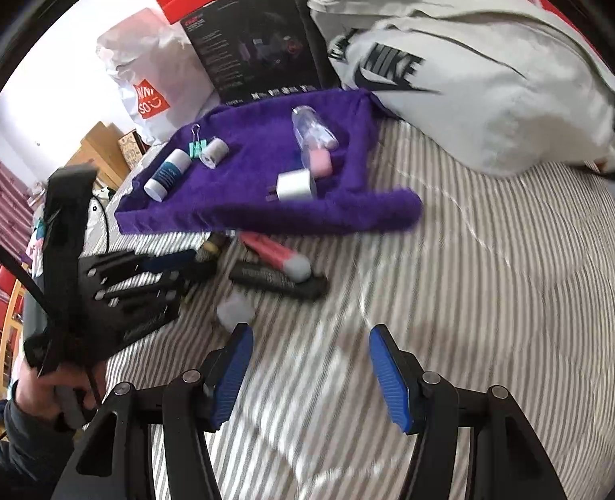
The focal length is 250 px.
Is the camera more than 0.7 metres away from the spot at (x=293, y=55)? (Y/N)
N

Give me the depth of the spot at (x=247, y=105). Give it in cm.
31.9 centimetres or so.

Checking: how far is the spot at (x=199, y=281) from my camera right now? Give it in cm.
The camera is 19.5 centimetres from the spot at (x=199, y=281).

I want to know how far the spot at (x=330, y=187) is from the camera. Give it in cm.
Approximately 22.2 centimetres.

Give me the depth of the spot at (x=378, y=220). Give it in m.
0.167 metres, roughly.

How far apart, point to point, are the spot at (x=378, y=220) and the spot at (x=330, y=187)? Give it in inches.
I get 2.8 inches.

